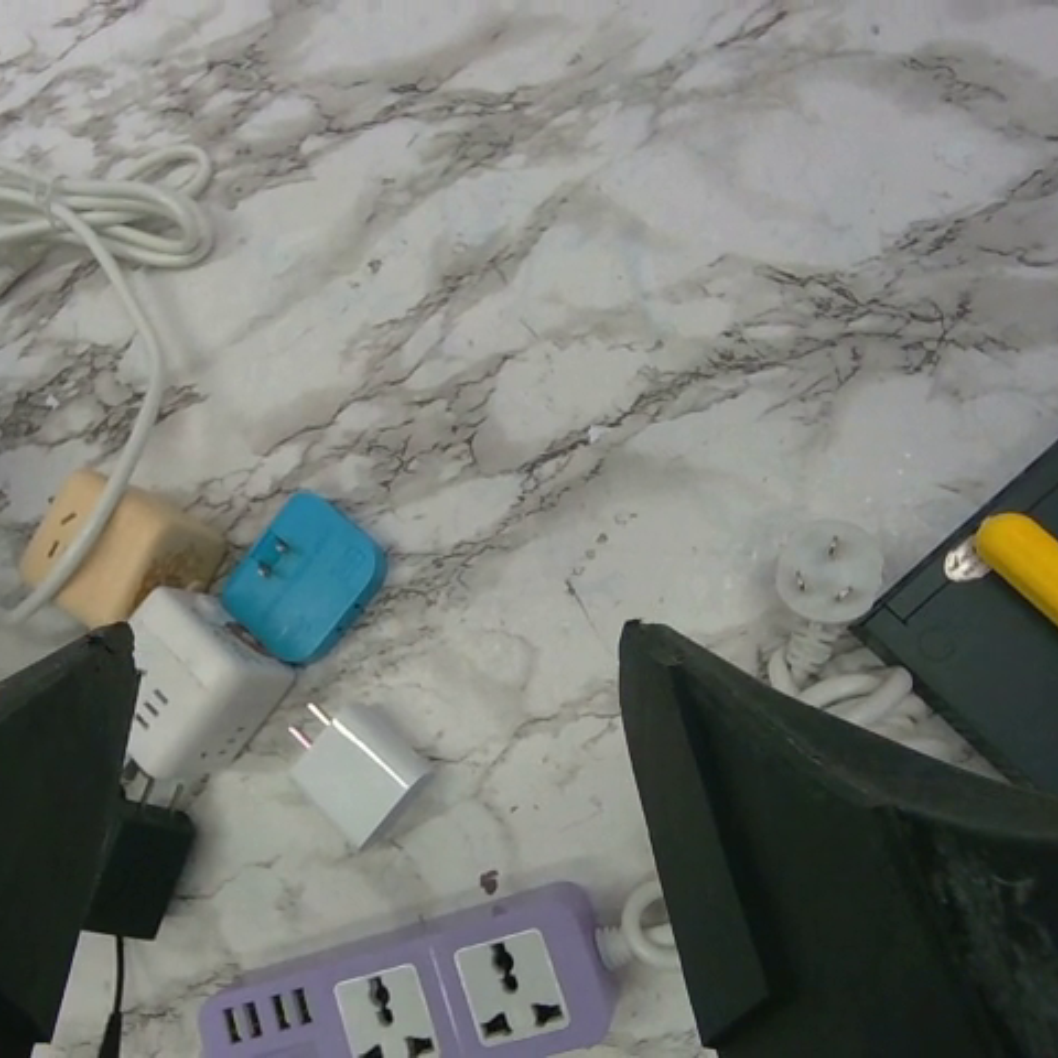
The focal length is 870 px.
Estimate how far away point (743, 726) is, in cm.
10.2
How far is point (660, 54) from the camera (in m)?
0.382
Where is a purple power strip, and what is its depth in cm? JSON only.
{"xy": [519, 957], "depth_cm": 30.6}
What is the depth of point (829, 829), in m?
0.082
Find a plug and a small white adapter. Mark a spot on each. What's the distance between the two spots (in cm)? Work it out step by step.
Plug: at (155, 545), depth ≈ 35.3 cm
Small white adapter: at (360, 772), depth ≈ 33.9 cm
Difference across the image ≈ 12.3 cm
Depth difference = 35.3 - 33.9 = 1.4 cm
Distance = √(difference across the image² + depth difference²) = √(12.3² + 1.4²) = 12.4 cm
